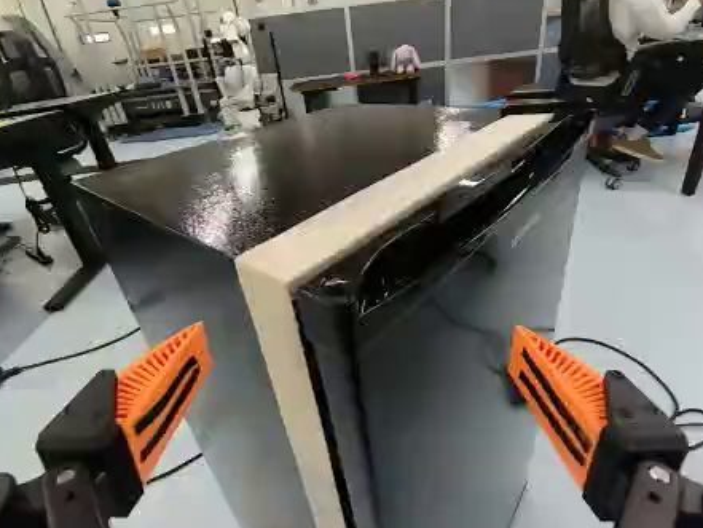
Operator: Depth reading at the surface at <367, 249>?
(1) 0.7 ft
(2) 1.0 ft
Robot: 1
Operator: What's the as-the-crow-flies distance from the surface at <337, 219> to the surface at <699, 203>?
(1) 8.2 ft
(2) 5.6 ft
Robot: 1
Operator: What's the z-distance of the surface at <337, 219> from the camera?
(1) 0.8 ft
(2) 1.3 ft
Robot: 1
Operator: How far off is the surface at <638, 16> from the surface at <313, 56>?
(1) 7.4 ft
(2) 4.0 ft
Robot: 1
